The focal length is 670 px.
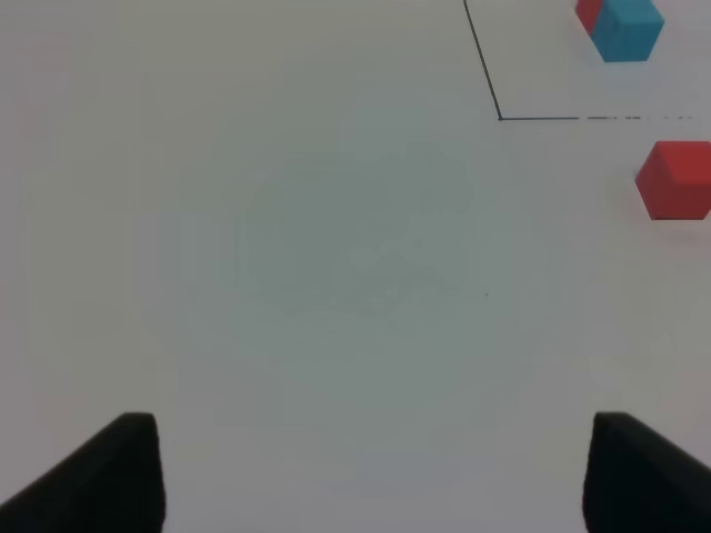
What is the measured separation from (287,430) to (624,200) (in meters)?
0.309

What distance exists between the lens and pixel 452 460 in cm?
36.5

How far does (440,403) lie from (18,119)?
0.405 meters

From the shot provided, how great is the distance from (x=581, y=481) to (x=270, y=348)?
0.619 feet

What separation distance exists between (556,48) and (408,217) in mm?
279

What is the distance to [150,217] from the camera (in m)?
0.479

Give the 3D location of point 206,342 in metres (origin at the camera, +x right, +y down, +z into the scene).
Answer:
(-0.090, 0.048, 0.410)

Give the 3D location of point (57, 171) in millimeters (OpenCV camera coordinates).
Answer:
(-221, -68, 507)

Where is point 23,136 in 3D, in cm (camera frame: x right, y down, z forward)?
(-25.8, -9.9, 53.2)

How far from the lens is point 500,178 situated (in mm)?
522

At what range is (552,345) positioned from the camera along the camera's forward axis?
16.48 inches

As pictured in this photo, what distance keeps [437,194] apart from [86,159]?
267 mm

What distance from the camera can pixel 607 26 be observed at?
637mm

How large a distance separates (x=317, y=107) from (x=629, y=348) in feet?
1.028

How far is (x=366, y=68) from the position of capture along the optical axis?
2.022 ft

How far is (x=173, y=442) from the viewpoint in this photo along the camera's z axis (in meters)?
0.366

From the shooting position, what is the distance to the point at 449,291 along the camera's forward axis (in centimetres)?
44.5

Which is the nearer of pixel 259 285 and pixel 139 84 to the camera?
pixel 259 285

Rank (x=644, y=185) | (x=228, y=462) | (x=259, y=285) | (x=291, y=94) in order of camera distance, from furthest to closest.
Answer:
1. (x=291, y=94)
2. (x=644, y=185)
3. (x=259, y=285)
4. (x=228, y=462)

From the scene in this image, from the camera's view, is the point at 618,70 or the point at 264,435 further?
the point at 618,70

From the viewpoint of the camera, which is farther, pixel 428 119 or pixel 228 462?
pixel 428 119

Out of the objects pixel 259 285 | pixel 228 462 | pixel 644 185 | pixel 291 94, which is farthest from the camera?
pixel 291 94

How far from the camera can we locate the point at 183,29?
2.122 feet
